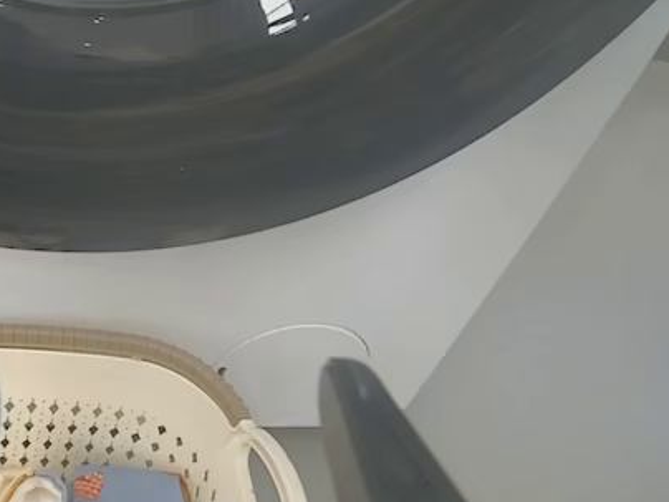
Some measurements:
> For the log: distance between the spot at pixel <626, 4> and the spot at pixel <28, 0>? Use centimetres. No need to be exact. Answer in JSON.
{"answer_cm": 23}
> Guess how far the spot at pixel <656, 168> is from the lens. Use centimetres. No need to be exact. Answer in JSON.
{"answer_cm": 116}
> How far does the camera sit from the spot at pixel <194, 121>? Use centimetres. No need to be exact. Answer in JSON.
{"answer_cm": 32}
